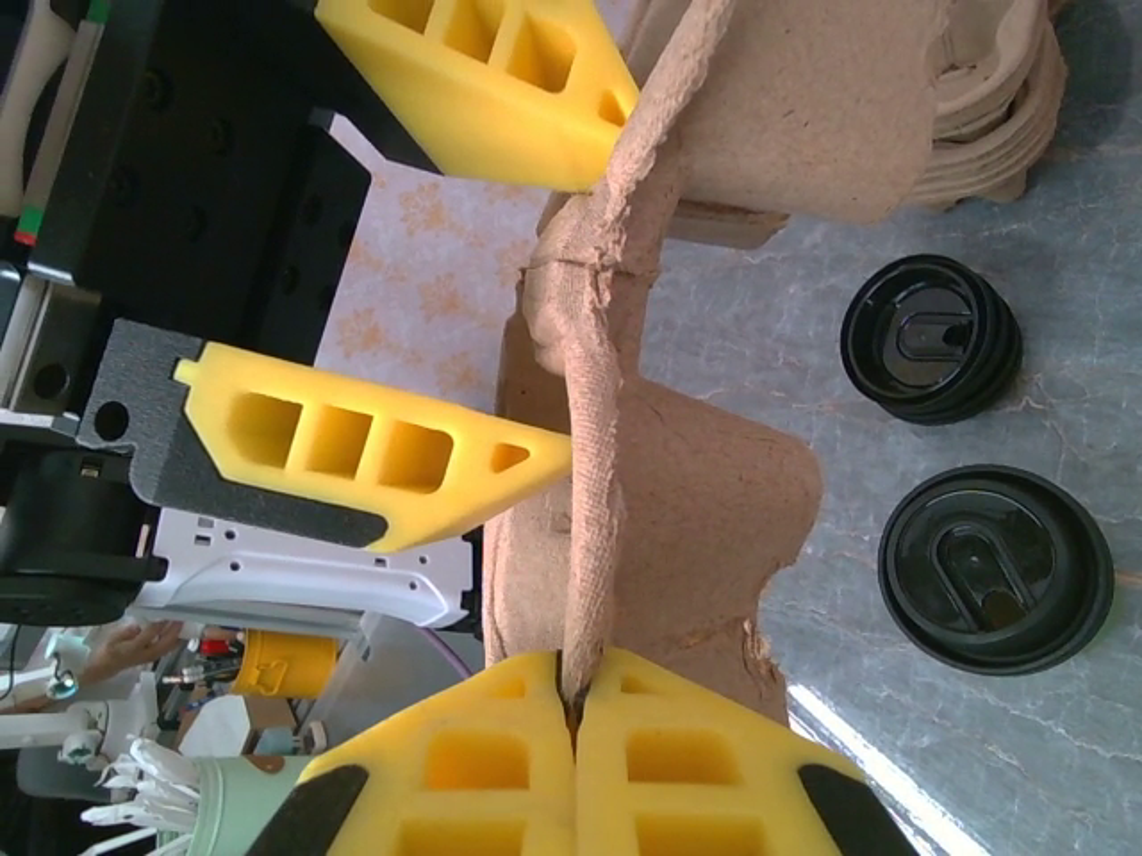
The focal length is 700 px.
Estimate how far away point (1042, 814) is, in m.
0.34
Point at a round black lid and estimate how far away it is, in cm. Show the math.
Pixel: (996, 569)
Opposite edges: (996, 466), (996, 673)
Size in pixels = 673 - 466 = 207 px
Physical size ≈ 8.6 cm
Depth = focal length × physical size / size in pixels = 700 × 8.6 / 207 = 29.1 cm
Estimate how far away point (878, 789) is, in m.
0.40
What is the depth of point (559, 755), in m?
0.07
